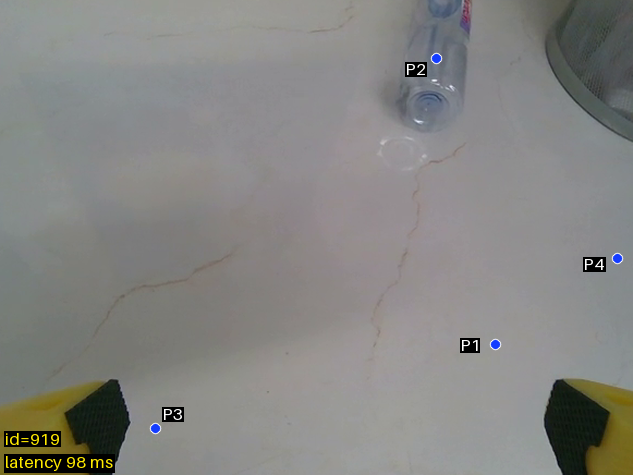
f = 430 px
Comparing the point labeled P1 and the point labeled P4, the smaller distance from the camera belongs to the point labeled P1.
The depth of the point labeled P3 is 22 cm.
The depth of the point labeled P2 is 34 cm.
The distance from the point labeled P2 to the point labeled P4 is 22 cm.
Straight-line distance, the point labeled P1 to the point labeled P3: 22 cm.
